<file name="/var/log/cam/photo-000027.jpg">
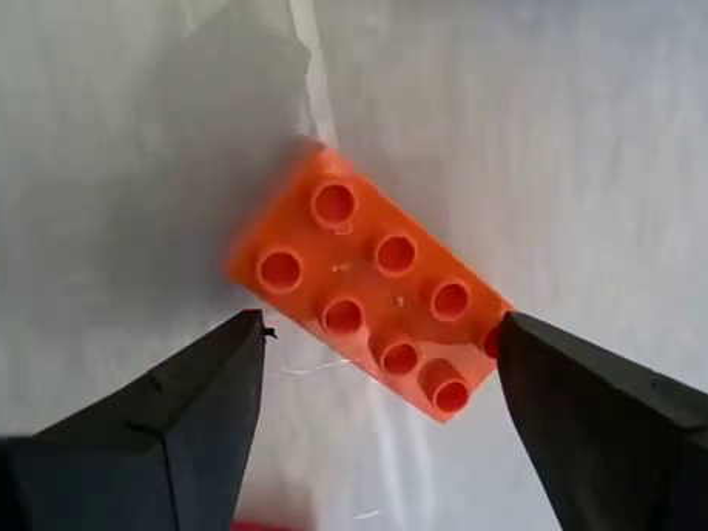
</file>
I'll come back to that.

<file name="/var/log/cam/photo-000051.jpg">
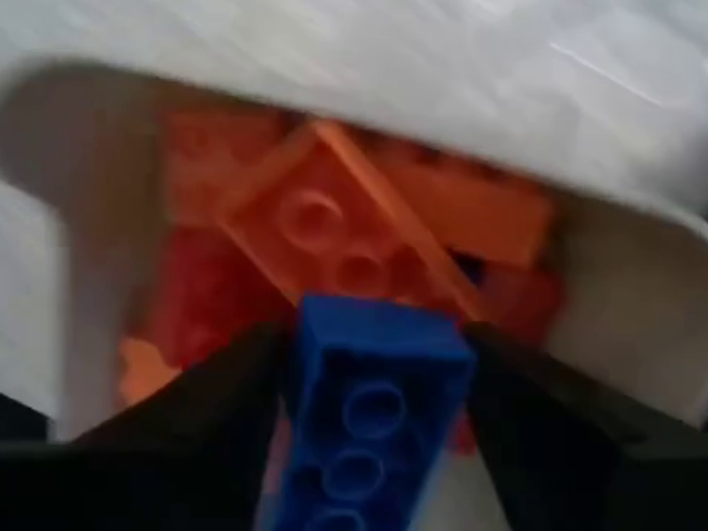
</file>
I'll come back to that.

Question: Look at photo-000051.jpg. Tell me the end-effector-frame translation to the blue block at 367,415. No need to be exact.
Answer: 0.00 m to the left, 0.00 m down and 0.02 m back in the gripper frame.

